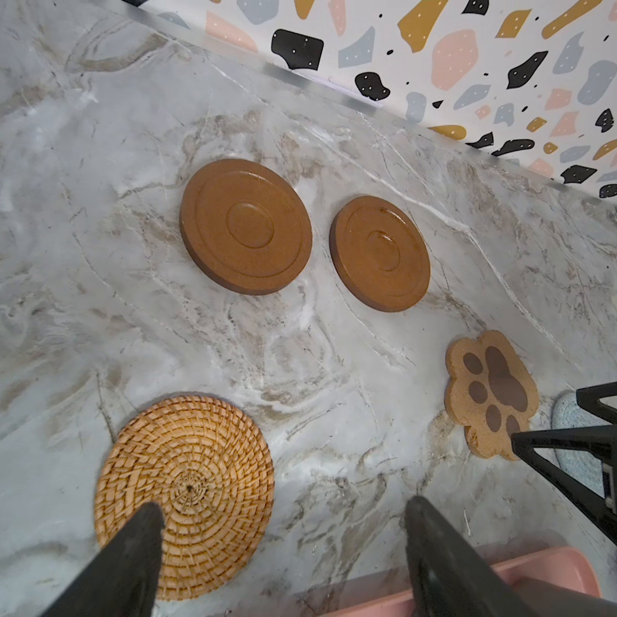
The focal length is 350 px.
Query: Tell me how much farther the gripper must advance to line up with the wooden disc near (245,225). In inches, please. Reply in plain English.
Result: Along where the gripper points, the separation between its tips and the wooden disc near (245,225) is 8.5 inches.
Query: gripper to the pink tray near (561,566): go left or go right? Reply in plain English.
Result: For alignment with the pink tray near (561,566), the direction of travel is right.
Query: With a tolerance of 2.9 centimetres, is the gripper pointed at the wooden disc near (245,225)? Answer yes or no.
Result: no
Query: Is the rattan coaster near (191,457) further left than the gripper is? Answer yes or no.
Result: yes
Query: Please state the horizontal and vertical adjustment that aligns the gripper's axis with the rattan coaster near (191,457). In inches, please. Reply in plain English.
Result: To line the gripper up with the rattan coaster near (191,457) in its own frame, it should move 2.2 inches left and 3.1 inches down.
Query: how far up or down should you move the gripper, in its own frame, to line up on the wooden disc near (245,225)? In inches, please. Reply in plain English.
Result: In the end effector's frame, the vertical correction needed to align with the wooden disc near (245,225) is 1.0 inches up.
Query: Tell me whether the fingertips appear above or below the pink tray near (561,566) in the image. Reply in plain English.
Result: In the image, the fingertips are above the pink tray near (561,566).
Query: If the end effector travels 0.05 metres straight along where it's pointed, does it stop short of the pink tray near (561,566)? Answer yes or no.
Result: yes
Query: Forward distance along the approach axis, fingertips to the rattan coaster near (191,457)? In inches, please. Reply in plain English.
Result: The gripper's remaining advance to be level with the rattan coaster near (191,457) is 3.7 inches.
